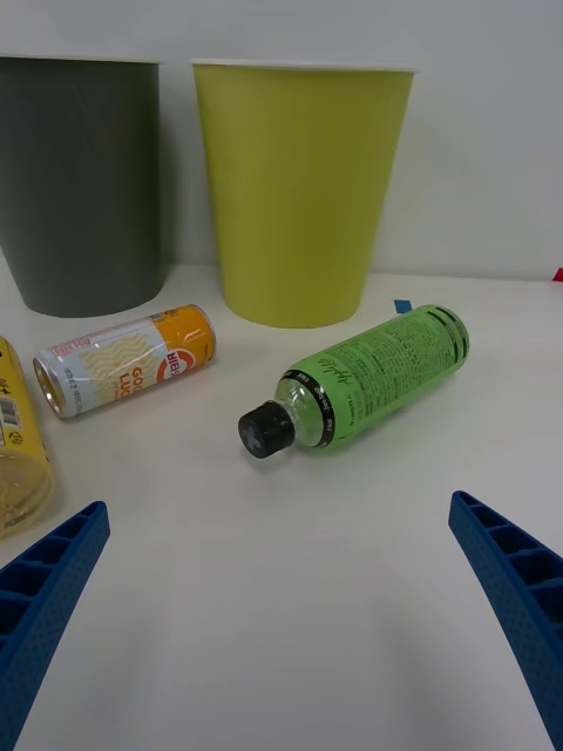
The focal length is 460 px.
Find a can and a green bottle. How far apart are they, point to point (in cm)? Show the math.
Can: at (122, 359), depth ≈ 34.3 cm
Green bottle: at (371, 374), depth ≈ 30.7 cm
Difference in the image plane ≈ 17.9 cm
Depth difference = 34.3 - 30.7 = 3.6 cm
Straight-line distance = √(difference in the image plane² + depth difference²) = √(17.9² + 3.6²) = 18.3 cm
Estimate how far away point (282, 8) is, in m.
0.458
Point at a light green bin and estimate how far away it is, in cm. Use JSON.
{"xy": [298, 194], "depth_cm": 39.3}
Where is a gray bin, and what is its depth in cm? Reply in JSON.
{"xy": [82, 188], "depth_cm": 41.2}
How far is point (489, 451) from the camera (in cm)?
33.1
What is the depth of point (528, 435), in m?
0.346
